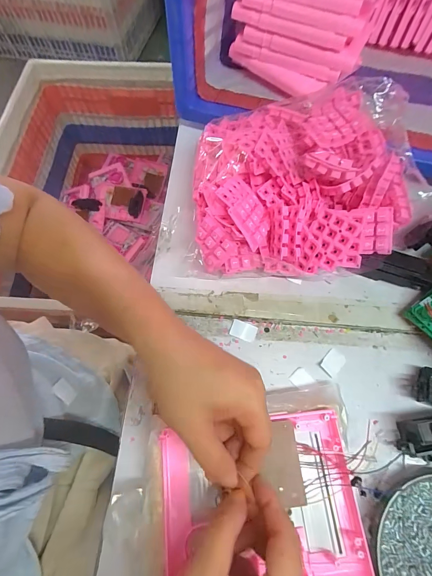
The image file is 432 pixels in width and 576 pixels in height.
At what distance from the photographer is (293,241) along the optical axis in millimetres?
320

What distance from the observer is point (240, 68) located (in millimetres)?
475

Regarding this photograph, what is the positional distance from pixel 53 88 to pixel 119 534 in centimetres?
126.7

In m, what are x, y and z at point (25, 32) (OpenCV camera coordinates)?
(-0.961, -1.289, 1.500)

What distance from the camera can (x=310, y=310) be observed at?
353 millimetres

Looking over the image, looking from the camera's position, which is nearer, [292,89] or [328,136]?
[328,136]

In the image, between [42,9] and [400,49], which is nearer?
[400,49]

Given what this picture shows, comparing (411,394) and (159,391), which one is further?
(411,394)

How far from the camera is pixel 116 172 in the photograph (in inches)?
42.55

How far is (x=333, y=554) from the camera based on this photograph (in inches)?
9.73

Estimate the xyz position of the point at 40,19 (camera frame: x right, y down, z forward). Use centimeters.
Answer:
(-84.9, -129.9, 143.7)

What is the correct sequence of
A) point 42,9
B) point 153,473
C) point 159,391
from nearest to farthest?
1. point 159,391
2. point 153,473
3. point 42,9

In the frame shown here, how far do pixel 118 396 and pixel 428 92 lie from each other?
64.0 centimetres

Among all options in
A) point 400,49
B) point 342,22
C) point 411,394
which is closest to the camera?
point 411,394

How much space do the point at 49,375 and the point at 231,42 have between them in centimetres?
54.4

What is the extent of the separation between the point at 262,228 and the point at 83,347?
309mm

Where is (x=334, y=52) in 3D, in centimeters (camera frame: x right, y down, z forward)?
(15.9, -31.5, 39.8)

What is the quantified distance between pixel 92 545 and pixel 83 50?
197.6 cm

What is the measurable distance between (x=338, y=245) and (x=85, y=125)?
1.178m

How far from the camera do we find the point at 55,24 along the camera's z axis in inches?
56.38

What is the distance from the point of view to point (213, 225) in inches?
12.73

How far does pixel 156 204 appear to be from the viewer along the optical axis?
1073 mm

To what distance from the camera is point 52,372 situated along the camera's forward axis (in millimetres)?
368
